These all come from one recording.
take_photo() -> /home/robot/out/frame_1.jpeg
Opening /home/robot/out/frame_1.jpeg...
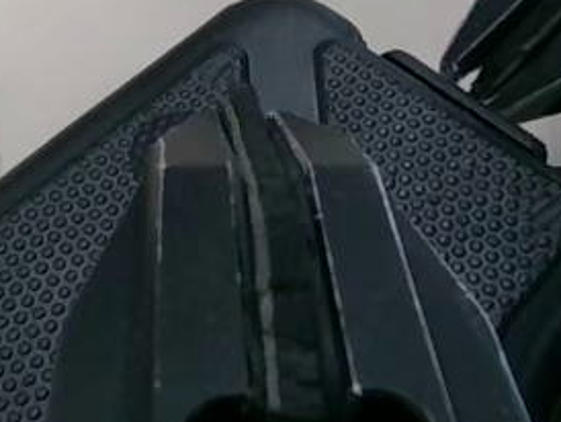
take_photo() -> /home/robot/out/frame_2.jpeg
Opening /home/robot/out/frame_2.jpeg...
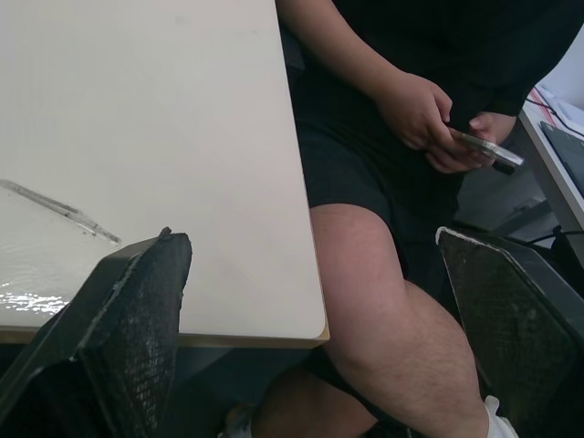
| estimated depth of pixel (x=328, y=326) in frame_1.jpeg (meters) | 0.062 |
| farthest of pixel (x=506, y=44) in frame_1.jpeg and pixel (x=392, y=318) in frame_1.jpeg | pixel (x=506, y=44) in frame_1.jpeg |
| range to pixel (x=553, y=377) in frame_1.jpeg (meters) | 0.098 |
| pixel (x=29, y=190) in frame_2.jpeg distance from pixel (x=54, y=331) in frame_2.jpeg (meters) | 0.119 |
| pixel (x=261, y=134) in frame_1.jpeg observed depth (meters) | 0.086 |
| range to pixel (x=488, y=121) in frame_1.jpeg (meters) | 0.110 |
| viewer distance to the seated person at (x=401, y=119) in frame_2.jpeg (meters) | 0.540 |
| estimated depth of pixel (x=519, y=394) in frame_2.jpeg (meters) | 0.069 |
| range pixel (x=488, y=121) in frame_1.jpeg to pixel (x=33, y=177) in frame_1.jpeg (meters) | 0.065 |
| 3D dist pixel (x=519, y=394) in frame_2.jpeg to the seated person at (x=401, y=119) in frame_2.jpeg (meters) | 0.521 |
